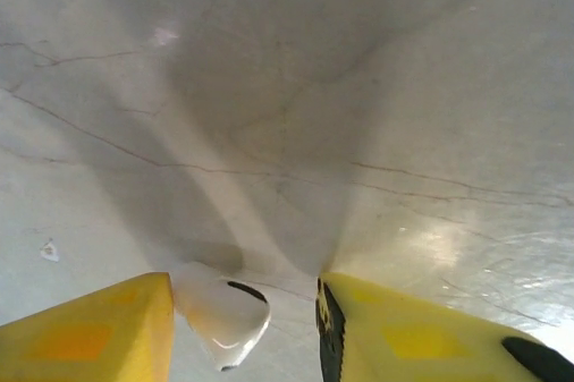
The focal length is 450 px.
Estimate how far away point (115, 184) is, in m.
0.092
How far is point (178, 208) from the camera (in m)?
0.090
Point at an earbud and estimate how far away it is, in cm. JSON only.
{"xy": [221, 317], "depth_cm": 9.0}
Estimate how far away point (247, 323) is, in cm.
8.9
